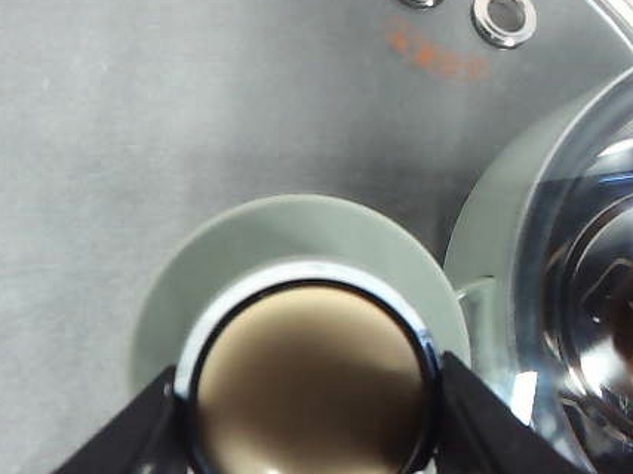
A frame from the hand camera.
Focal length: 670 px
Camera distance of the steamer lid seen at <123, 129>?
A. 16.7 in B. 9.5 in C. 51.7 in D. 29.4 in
A
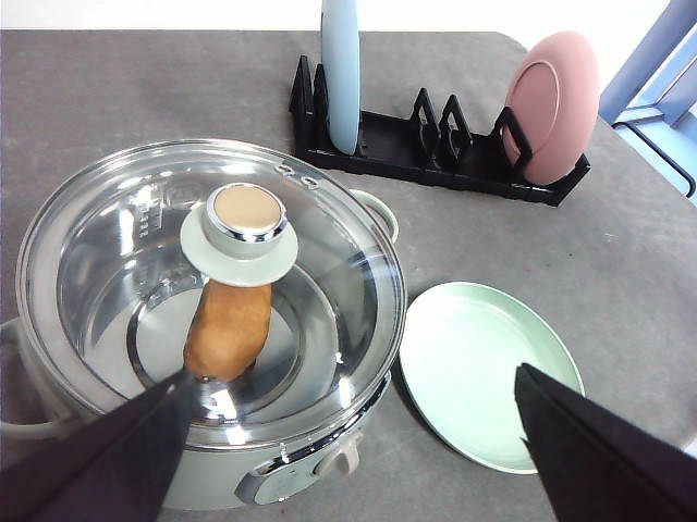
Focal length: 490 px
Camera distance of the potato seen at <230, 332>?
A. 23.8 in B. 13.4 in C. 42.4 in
B
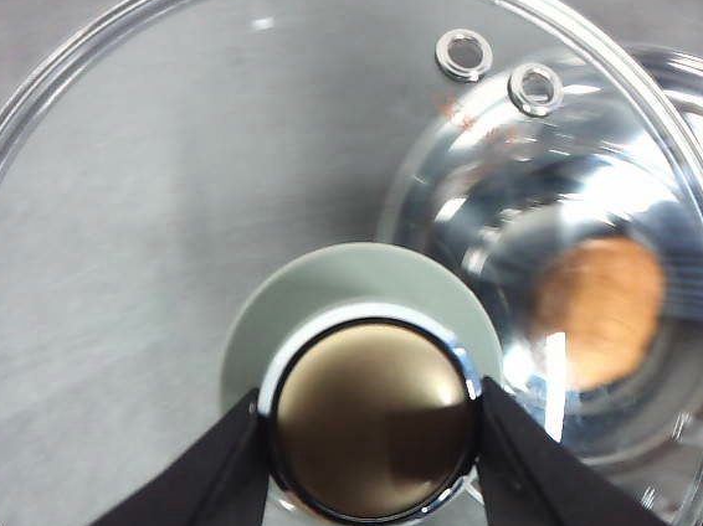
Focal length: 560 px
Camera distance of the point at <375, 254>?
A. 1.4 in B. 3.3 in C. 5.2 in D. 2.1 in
C
